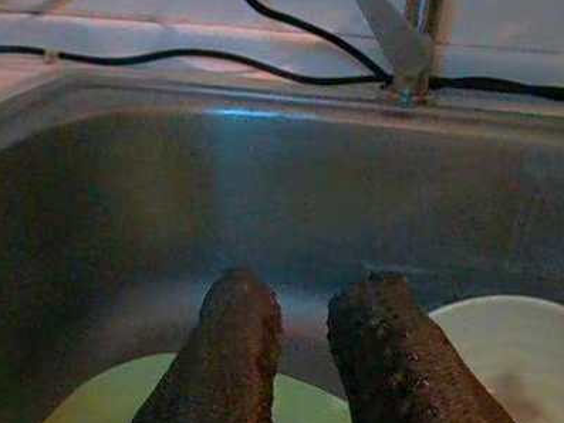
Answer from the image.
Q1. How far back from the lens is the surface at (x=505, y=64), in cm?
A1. About 47.3 cm

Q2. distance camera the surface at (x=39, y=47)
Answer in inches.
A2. About 19.6 in

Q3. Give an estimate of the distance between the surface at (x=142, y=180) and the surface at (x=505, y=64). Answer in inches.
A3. About 12.0 in

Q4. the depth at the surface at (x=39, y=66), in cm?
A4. About 48.6 cm

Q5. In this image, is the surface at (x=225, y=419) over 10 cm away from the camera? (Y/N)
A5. N

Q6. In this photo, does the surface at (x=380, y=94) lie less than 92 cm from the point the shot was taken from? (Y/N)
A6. Y

